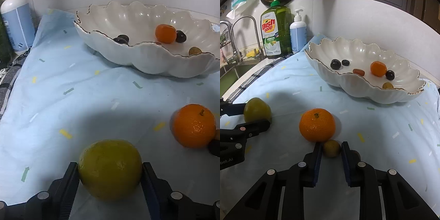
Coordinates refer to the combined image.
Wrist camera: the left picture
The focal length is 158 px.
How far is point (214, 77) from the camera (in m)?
0.220
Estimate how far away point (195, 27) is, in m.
0.262
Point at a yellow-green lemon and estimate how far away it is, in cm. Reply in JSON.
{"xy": [110, 169], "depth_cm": 9.4}
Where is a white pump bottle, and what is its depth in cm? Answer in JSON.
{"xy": [17, 20], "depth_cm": 21.1}
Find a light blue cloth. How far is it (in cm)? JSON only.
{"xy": [65, 105], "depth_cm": 17.9}
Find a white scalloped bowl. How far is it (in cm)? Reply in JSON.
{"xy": [162, 64], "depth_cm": 16.2}
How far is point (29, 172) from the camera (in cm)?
13.1
